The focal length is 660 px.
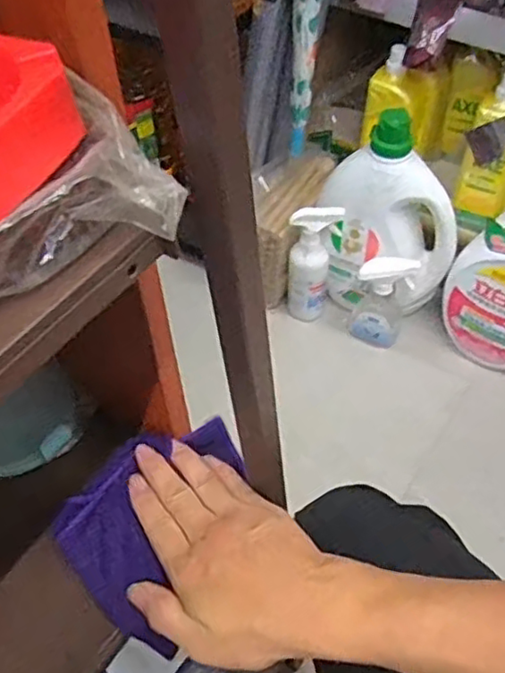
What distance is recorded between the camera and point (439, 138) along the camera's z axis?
120.4 centimetres

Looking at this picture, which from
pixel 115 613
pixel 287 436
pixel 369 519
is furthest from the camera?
pixel 287 436

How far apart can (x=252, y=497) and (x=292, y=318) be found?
2.536 feet

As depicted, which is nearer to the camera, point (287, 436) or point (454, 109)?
point (287, 436)

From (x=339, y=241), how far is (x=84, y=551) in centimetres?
78.7

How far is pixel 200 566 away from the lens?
41.4cm

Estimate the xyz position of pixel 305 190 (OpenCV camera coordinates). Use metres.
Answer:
(0.092, -0.253, 1.143)

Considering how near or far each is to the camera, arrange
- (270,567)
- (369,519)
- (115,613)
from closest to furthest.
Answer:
(270,567) < (115,613) < (369,519)

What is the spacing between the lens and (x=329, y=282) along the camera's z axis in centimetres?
123.9

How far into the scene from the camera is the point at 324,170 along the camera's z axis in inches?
46.48

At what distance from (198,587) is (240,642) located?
41mm

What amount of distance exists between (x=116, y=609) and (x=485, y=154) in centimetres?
92.9

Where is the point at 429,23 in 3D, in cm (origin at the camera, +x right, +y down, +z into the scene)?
(25.7, -45.3, 95.6)

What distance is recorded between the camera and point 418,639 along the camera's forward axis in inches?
13.95

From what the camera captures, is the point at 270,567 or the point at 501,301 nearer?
the point at 270,567

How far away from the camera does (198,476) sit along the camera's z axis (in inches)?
18.94

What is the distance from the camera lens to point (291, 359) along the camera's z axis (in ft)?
3.777

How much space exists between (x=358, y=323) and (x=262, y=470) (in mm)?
353

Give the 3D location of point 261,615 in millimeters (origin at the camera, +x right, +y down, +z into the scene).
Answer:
(5, 163, 382)

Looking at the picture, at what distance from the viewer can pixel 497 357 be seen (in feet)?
3.801

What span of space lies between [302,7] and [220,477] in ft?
2.485

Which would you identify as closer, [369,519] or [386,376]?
[369,519]

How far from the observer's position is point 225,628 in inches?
15.24
